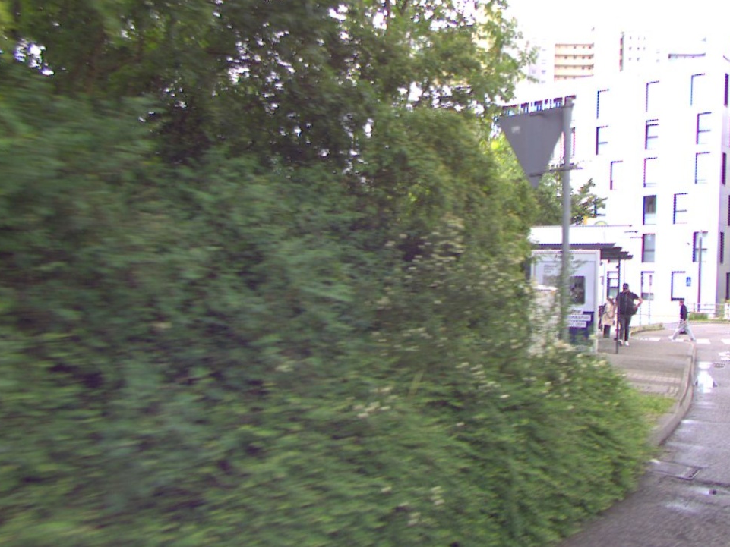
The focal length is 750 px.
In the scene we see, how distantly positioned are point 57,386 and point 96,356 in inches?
9.7

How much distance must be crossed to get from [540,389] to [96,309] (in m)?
3.15

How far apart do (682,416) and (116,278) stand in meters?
7.89

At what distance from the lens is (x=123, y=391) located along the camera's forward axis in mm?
3892

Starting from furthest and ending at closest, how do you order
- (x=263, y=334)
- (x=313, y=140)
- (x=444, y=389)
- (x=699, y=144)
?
(x=699, y=144)
(x=313, y=140)
(x=444, y=389)
(x=263, y=334)

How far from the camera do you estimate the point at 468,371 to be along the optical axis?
4660mm

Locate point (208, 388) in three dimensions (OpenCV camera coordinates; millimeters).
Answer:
(-823, 580, 3887)

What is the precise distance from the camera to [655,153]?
59.0m

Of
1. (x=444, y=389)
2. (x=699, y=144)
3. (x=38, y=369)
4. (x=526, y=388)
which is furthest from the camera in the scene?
(x=699, y=144)

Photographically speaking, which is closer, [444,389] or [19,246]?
[19,246]

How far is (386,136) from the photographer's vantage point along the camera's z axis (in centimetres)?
723

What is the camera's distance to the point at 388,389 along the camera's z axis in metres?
4.62

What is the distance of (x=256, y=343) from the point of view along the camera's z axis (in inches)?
151

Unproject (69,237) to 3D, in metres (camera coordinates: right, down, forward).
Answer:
(-1.54, -0.18, 3.86)

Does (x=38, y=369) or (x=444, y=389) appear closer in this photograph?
(x=38, y=369)

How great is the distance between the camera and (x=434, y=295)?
16.4ft

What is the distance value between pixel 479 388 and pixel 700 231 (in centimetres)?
5741

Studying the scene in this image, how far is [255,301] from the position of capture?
14.8 ft

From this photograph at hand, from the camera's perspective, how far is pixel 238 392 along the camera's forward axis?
14.0 ft

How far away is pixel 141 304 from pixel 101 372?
2.88 ft

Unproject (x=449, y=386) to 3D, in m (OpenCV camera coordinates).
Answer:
(0.52, 0.68, 4.73)

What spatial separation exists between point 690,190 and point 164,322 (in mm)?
58980
